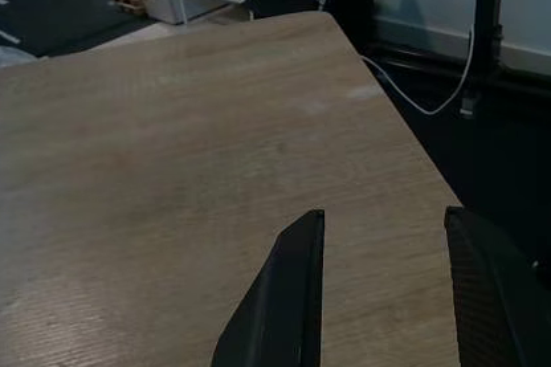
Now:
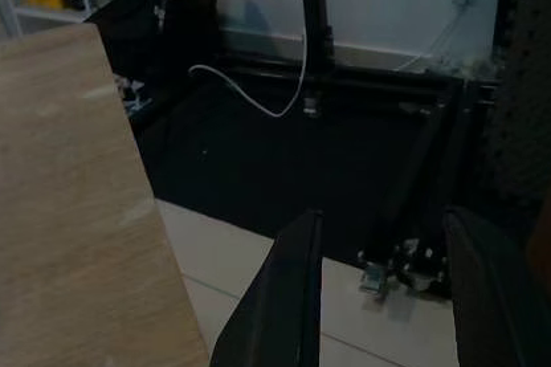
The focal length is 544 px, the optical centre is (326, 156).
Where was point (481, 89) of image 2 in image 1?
out of view
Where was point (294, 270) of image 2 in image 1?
on the gripper
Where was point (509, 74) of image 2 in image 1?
out of view
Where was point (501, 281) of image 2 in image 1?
on the gripper
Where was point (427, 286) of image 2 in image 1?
out of view
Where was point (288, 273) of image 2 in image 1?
on the gripper
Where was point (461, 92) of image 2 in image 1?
out of view
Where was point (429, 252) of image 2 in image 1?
out of view
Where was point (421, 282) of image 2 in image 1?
out of view
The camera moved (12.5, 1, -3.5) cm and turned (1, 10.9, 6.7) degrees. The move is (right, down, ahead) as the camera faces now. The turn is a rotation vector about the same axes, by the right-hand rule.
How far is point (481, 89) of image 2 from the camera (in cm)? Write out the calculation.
Match in image 1: out of view, so can't triangulate
Depth by eye ≈ 140.3 cm
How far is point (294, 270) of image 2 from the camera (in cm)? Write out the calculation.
Match in image 1: it moves with the camera, so can't triangulate
Depth by eye ≈ 8.3 cm
